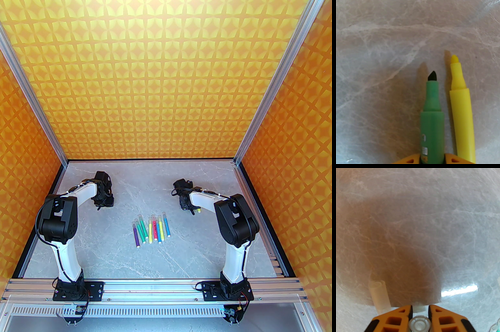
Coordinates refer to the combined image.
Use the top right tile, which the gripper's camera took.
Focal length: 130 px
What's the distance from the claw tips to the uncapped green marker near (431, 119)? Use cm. 3.4
